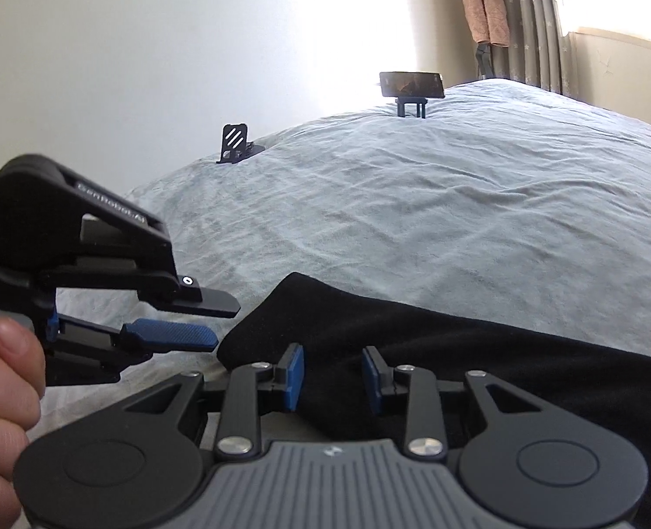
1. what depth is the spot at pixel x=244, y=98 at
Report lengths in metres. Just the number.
1.266
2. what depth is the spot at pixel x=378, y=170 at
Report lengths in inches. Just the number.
16.6
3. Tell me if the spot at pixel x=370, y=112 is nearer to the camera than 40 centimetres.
No.
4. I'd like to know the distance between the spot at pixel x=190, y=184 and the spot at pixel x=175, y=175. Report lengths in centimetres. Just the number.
10.9
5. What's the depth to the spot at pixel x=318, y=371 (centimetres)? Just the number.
15.7
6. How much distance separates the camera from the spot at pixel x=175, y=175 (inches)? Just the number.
22.9
